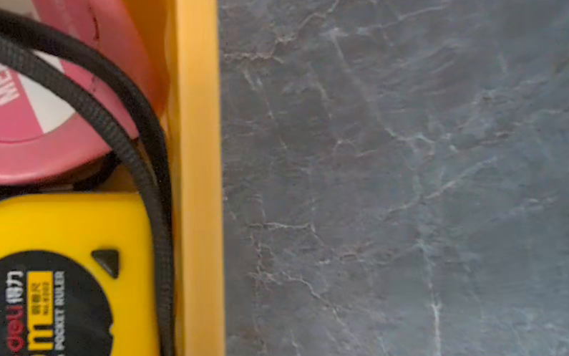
Q: Less than 10 in from the camera: is that where point (256, 222) is?
A: Yes
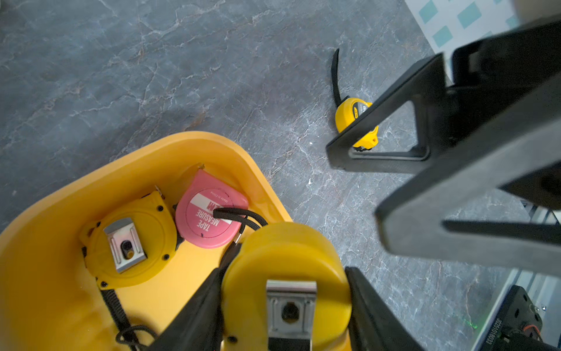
Q: Less than 8.7 in from the camera: is that where point (346, 36) is?
A: No
